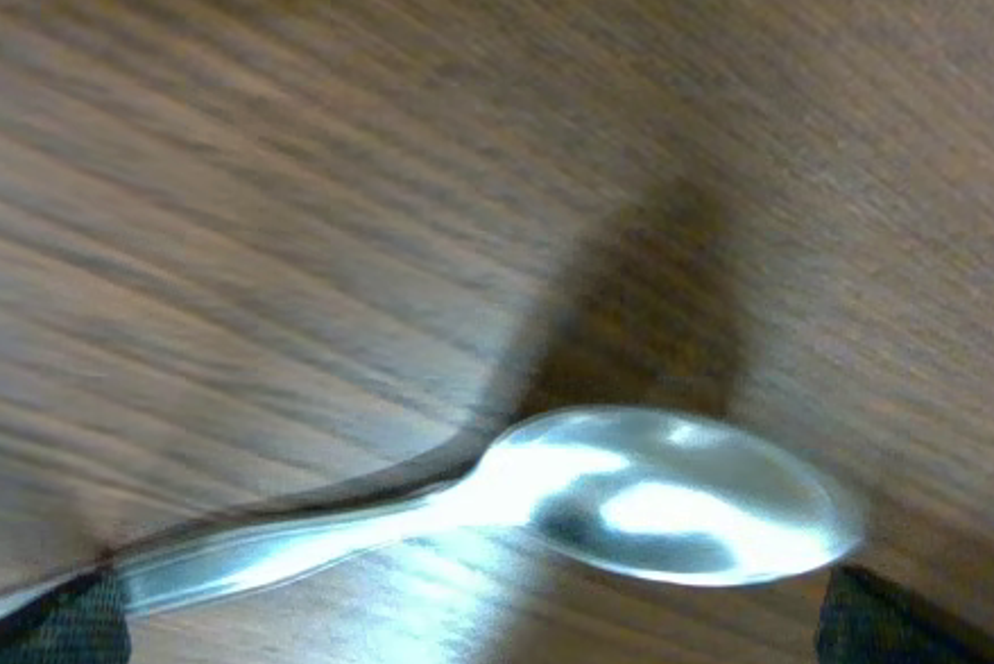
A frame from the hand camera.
Prompt: What's the offset between my fingertips and the loose spoon @ <660, 497>, per axis of my own frame?
(A) 2.5cm left, 1.1cm up, 1.0cm forward
(B) 2.5cm right, 1.1cm up, 1.0cm forward
Response: B

